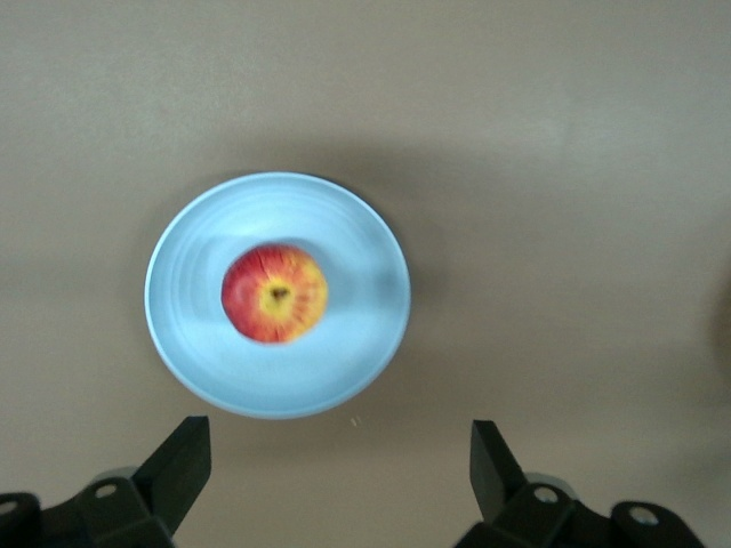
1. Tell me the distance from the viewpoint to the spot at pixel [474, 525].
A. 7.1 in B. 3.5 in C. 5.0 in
B
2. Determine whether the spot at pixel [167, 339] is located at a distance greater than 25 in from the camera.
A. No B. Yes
A
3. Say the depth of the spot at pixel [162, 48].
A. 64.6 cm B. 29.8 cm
B
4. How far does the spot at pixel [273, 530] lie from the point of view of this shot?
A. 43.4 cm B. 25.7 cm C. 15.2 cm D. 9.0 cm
A
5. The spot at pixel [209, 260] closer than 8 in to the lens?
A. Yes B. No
B
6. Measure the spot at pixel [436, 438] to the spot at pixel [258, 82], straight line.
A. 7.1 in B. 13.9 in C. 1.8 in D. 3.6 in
B
